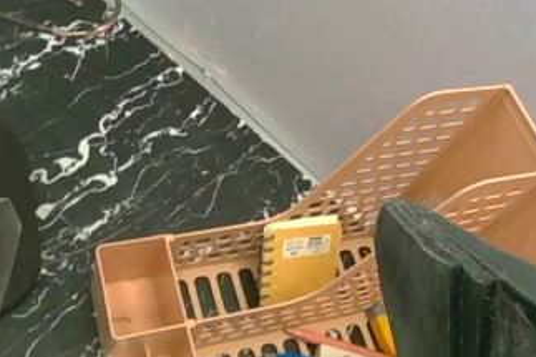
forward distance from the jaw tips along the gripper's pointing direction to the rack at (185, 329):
5.5 inches
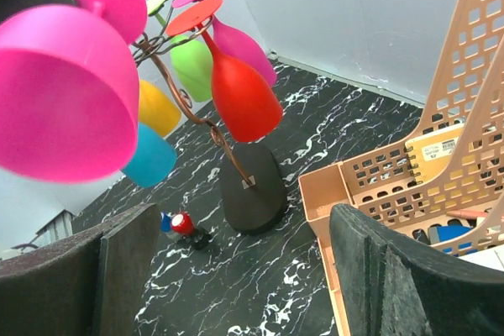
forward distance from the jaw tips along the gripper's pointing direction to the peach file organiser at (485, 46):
10.0 inches
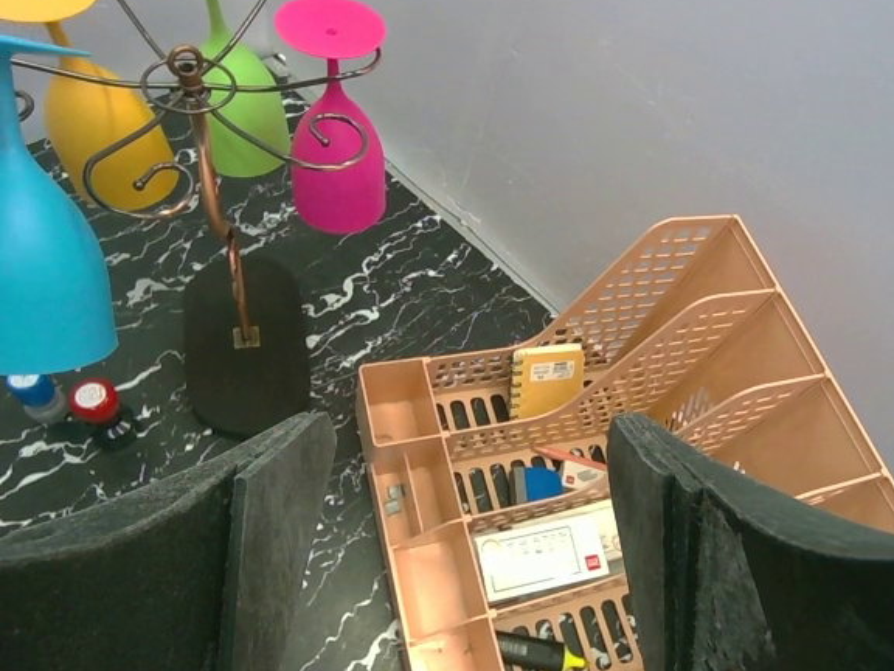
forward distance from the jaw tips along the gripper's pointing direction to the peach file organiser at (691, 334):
10.4 inches
